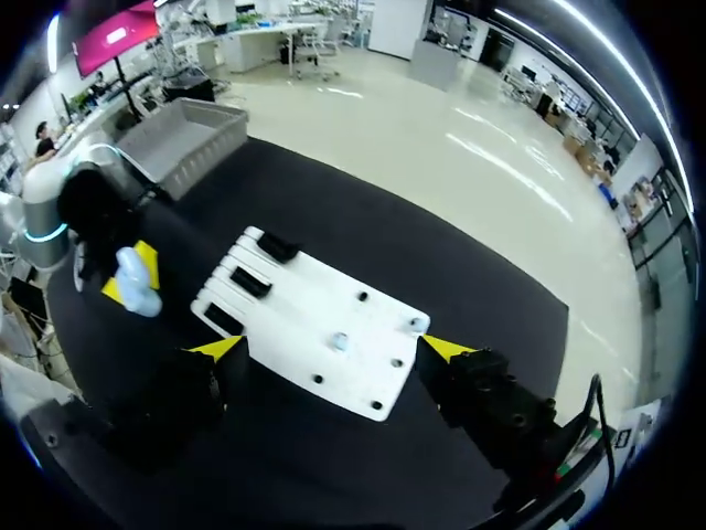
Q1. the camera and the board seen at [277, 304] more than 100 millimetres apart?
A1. yes

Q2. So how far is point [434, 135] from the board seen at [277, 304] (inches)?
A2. 88.2 inches

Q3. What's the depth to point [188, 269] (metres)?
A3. 0.301 metres

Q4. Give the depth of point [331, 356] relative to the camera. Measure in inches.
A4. 10.6 inches

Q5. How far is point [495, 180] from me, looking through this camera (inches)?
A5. 66.4 inches

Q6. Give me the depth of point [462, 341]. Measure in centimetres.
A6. 29.3 centimetres

